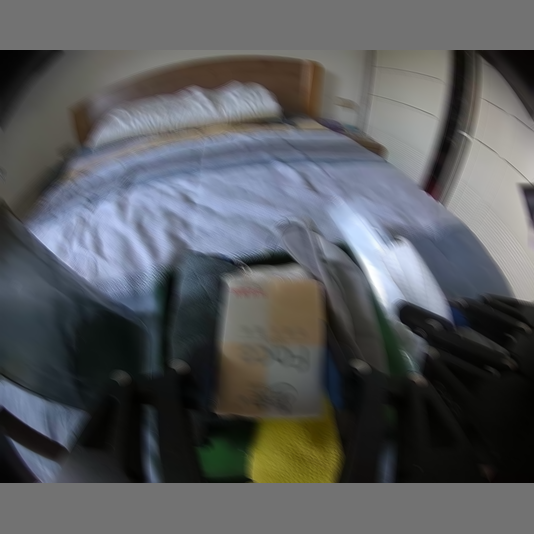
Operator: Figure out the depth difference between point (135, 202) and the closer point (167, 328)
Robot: Approximately 18.1 centimetres.
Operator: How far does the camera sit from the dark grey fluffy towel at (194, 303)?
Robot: Approximately 15.7 centimetres.
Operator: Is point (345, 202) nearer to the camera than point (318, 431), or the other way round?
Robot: Point (318, 431).
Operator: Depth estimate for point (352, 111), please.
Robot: Approximately 122.1 centimetres.
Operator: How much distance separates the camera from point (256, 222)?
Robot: Approximately 30.2 centimetres.
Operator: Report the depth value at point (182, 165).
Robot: Approximately 49.6 centimetres.
